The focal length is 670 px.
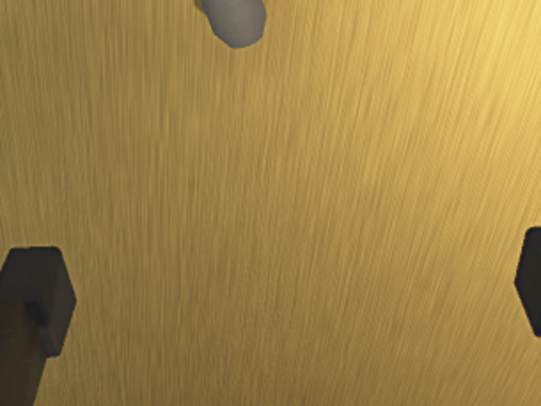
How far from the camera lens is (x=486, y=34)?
25.4cm

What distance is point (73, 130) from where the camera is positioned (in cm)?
28.3

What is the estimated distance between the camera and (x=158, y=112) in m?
0.277

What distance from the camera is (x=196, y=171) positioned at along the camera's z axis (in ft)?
0.973
